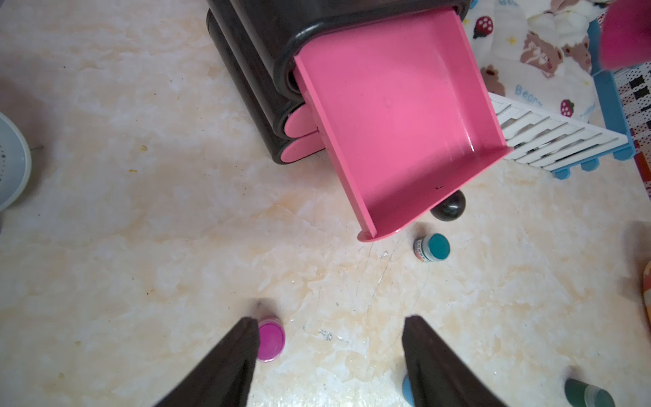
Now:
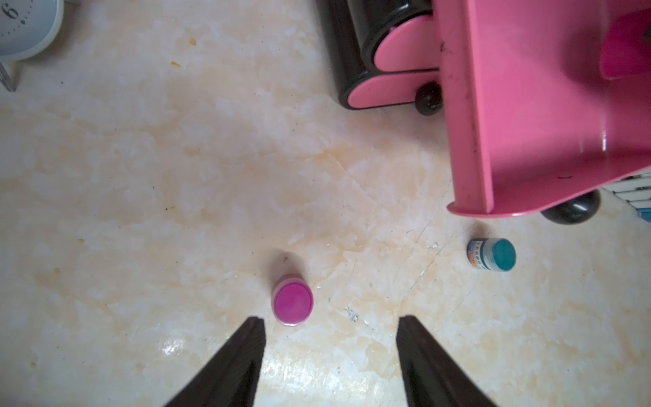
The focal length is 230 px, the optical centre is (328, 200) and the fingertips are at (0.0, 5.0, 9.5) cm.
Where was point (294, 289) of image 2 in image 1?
[266, 330]
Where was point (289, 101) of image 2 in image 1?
[235, 172]
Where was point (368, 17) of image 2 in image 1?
[271, 107]
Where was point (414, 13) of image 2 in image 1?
[299, 104]
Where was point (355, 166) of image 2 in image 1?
[302, 208]
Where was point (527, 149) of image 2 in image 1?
[409, 173]
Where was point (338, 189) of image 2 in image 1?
[292, 231]
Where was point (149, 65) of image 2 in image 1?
[110, 178]
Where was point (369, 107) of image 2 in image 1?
[302, 157]
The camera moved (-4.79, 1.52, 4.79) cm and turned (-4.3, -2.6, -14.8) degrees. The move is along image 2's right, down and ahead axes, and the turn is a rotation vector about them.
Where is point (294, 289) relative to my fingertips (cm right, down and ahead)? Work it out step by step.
Same point in image 1: (266, 330)
Lens distortion: small
With the camera's turn undone = (266, 330) rotated by (4.3, 2.6, 14.8) degrees = (252, 289)
Disparity in x = 252 - 294 = -42 px
Pixels from centre = 252 - 328 = -76 px
Depth = (focal length * move right - pixels from centre * move ahead) / disparity = (230 * (-4.79) - (-76) * 4.79) / (-42) = (-1101.7 - (-364.04)) / (-42) = -737.66 / (-42) = 17.6 cm
Right of the camera ~ -2.6 cm
Down from the camera ~ 6.3 cm
Offset = (right, down, depth) - fingertips = (-2.6, 6.3, 17.6) - (0.0, 5.0, 9.5) = (-2.6, 1.3, 8.1) cm
Would closing now pinch that exact spot? no
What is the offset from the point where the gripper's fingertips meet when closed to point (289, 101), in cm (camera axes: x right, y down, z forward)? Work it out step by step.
Same point in image 1: (235, 172)
Lens distortion: small, but non-square pixels can throw off triangulation
Depth by eye ~ 24.1 cm
Right of the camera ~ -4.1 cm
Down from the camera ~ -9.7 cm
Offset = (right, down, depth) - fingertips = (-4.1, -9.7, 24.1) - (0.0, 5.0, 9.5) = (-4.1, -14.7, 14.6) cm
Would closing now pinch that exact spot? no
